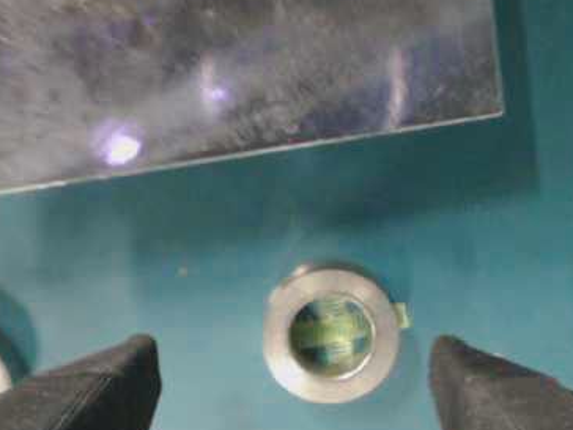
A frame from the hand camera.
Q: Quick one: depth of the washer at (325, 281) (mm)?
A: Looks like 183 mm.
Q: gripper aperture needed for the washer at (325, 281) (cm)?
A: roughly 2.5 cm
